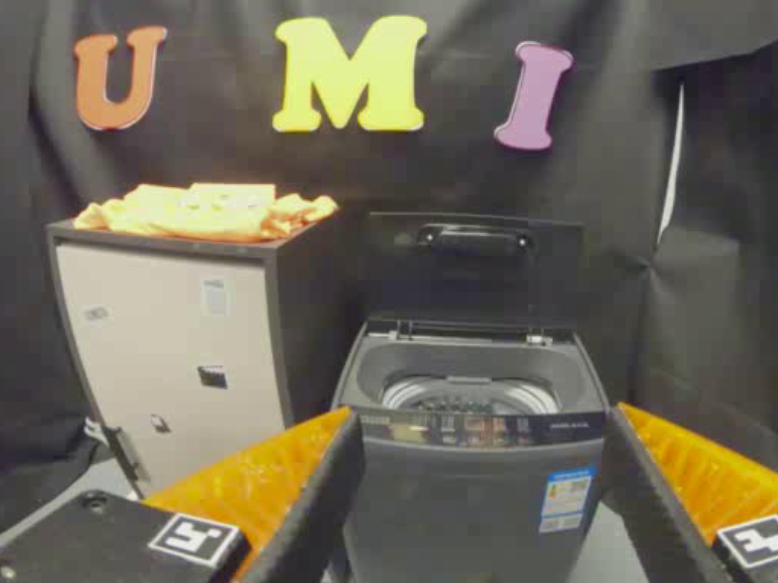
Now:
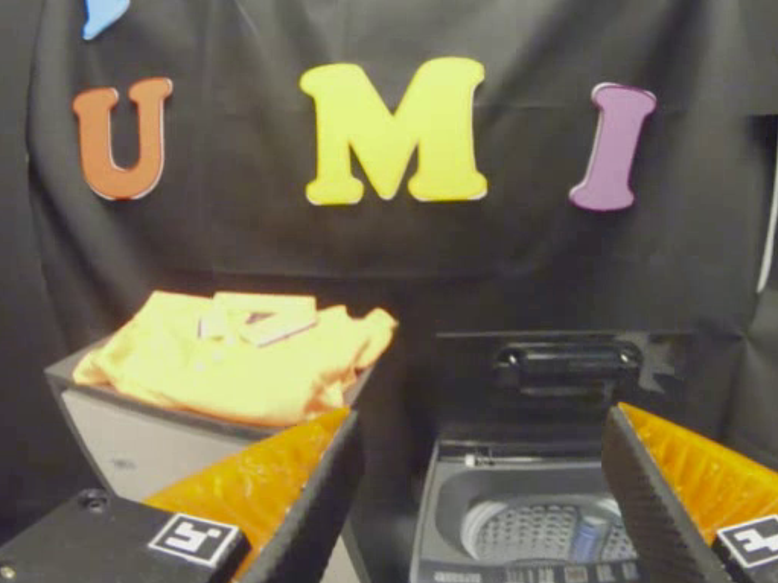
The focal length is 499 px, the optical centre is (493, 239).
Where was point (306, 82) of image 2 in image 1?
[280, 32]
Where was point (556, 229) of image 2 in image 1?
[482, 162]
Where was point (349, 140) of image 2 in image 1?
[312, 79]
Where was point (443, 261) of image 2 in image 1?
[385, 184]
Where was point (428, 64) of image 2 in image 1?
[382, 20]
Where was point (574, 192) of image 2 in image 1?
[498, 131]
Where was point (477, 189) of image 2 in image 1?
[415, 121]
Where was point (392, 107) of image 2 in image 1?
[349, 52]
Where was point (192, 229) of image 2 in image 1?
[171, 152]
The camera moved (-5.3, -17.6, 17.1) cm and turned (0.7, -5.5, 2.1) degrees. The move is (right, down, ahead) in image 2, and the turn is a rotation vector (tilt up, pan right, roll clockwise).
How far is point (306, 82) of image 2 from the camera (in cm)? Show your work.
In image 1: (280, 32)
Lens distortion: too large to triangulate
Depth by eye ≈ 92.9 cm
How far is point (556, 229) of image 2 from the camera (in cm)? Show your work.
In image 1: (482, 162)
Lens distortion: too large to triangulate
Depth by eye ≈ 102.1 cm
